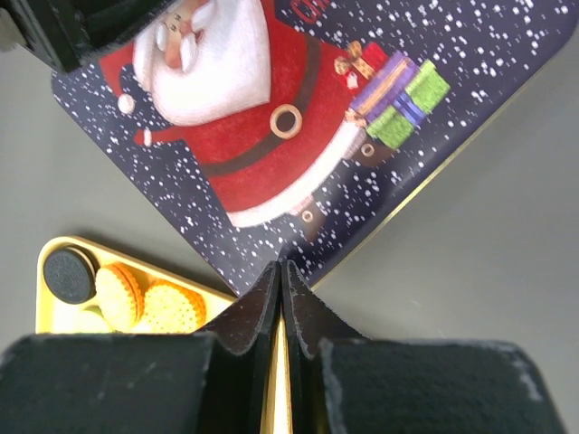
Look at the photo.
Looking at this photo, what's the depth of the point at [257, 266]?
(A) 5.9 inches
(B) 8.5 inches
A
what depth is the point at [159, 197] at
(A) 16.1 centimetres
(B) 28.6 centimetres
A
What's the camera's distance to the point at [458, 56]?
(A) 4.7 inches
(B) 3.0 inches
A
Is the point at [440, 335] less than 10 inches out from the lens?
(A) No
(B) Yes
B
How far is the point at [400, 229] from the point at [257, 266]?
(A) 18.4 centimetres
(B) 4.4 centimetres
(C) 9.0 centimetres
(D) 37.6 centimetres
C
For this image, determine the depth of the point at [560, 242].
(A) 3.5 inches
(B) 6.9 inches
B
